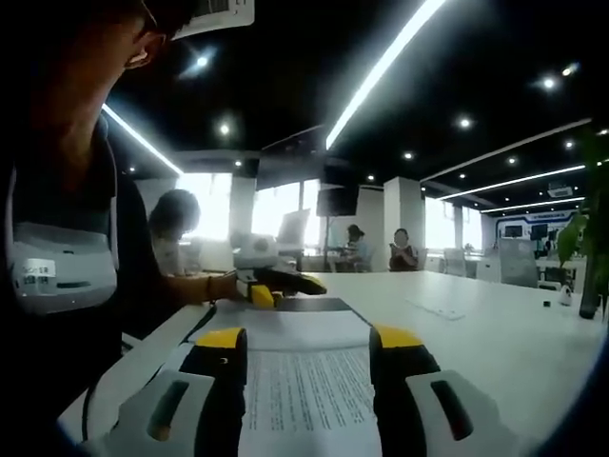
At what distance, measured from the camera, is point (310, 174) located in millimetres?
1057

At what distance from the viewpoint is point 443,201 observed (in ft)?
16.389

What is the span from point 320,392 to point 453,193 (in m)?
6.221

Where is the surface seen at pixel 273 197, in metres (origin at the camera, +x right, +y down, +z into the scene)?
(-0.838, -0.926, 4.783)

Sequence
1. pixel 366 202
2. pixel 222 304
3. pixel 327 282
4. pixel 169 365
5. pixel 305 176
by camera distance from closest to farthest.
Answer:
pixel 169 365
pixel 222 304
pixel 327 282
pixel 305 176
pixel 366 202

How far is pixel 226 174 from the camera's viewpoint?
4576 millimetres

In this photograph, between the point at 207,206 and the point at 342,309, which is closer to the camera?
the point at 342,309

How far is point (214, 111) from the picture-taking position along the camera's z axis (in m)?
2.488

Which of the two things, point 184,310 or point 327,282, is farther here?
point 327,282

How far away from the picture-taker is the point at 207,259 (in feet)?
14.281

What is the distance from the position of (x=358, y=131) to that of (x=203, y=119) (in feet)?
8.741

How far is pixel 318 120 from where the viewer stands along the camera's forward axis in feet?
9.245

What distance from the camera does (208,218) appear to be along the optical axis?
4.427 metres

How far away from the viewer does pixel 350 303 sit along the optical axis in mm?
502

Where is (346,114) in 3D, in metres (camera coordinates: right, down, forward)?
(0.489, -1.521, 2.162)

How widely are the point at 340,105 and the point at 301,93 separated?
0.588m

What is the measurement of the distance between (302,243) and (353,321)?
0.776 meters

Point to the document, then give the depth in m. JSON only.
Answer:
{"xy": [306, 381], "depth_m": 0.176}
